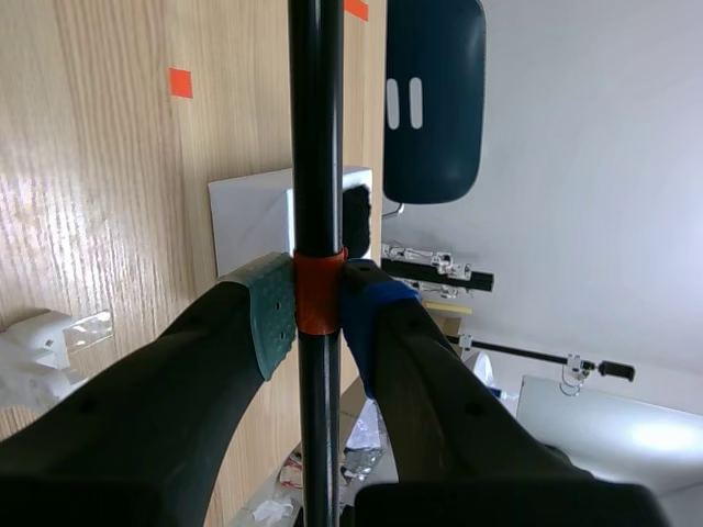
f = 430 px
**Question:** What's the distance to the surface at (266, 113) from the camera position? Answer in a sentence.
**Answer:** The distance from the camera to the surface at (266, 113) is 0.404 m.

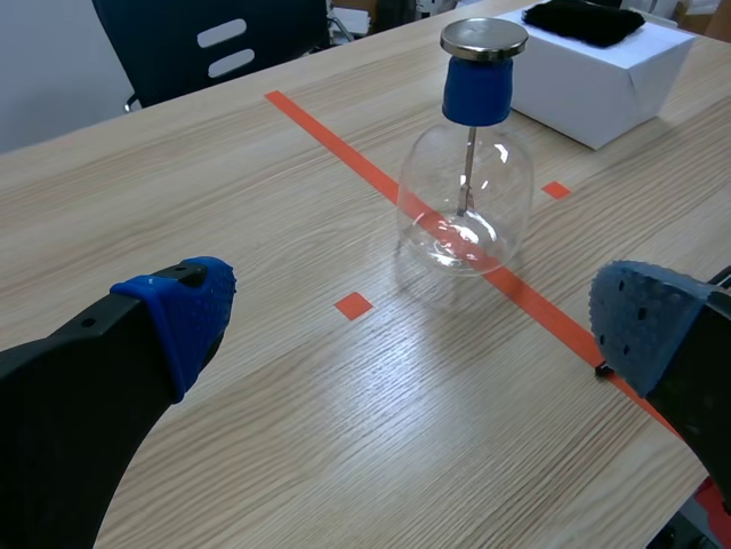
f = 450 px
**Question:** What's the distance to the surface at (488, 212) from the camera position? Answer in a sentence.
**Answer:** The distance from the camera to the surface at (488, 212) is 0.281 m.

